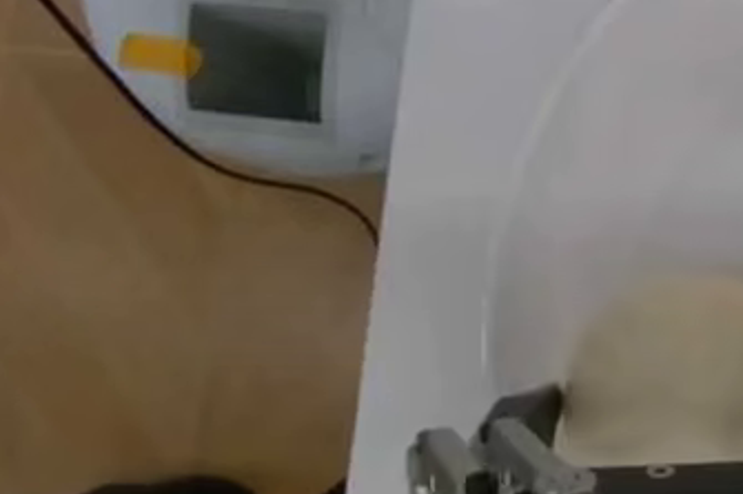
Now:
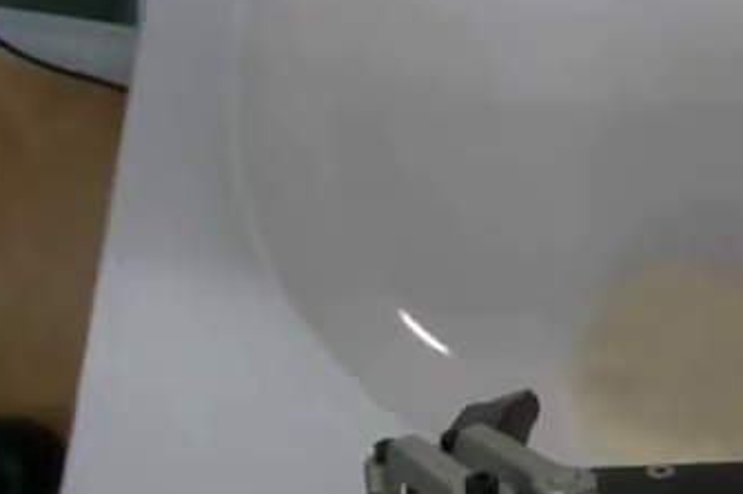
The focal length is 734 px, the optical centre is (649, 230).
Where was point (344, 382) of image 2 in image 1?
out of view
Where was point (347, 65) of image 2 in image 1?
[597, 302]
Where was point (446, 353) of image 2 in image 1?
out of view
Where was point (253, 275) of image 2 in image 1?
out of view
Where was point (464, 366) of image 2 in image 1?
out of view
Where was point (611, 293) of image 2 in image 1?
out of view
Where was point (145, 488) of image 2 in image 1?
out of view
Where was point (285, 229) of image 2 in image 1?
out of view
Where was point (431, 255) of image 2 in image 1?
out of view
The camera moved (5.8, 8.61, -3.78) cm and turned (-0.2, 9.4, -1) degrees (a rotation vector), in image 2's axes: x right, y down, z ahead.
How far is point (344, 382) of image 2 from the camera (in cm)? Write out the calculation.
Match in image 1: out of view, so can't triangulate
Estimated depth ~ 28.3 cm
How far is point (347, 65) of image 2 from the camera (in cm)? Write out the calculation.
Match in image 1: (597, 302)
Lens distortion: small
Without the rotation = (597, 302) rotated by (0.2, -9.4, 1) degrees = (472, 299)
Shift in y = 299 - 65 = 234 px
Pixels from centre = 299 - 230 = 69 px
Depth = (focal length * move down - pixels from centre * move ahead) / shift = (734 * 8.61 - 69 * (-3.78)) / 234 = (6319.74 - (-260.82)) / 234 = 6580.56 / 234 = 28.1 cm
